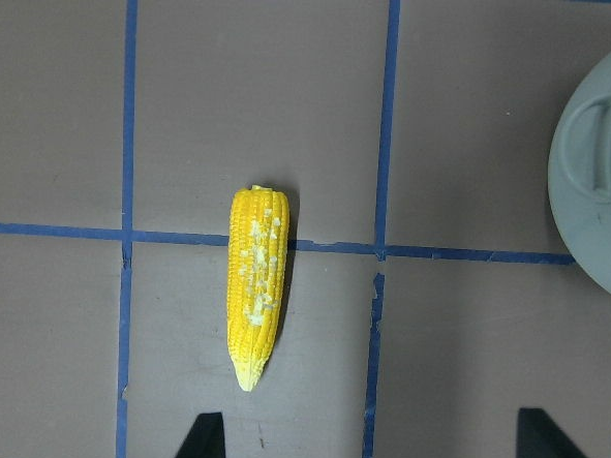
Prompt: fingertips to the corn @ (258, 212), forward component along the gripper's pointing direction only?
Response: The corn @ (258, 212): 24.8 cm.

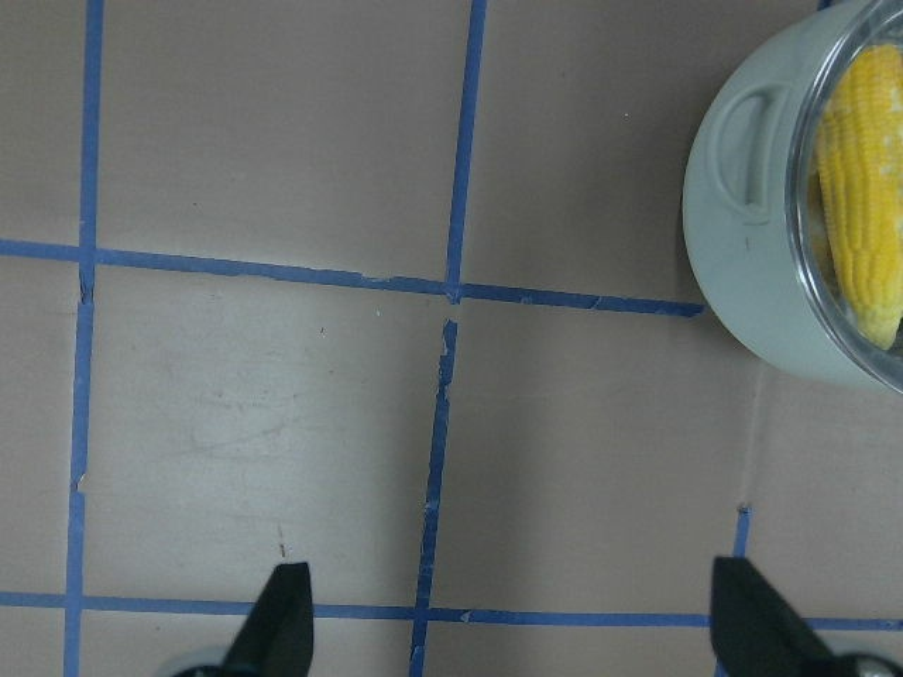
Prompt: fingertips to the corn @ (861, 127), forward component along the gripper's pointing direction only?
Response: The corn @ (861, 127): 23.7 cm.

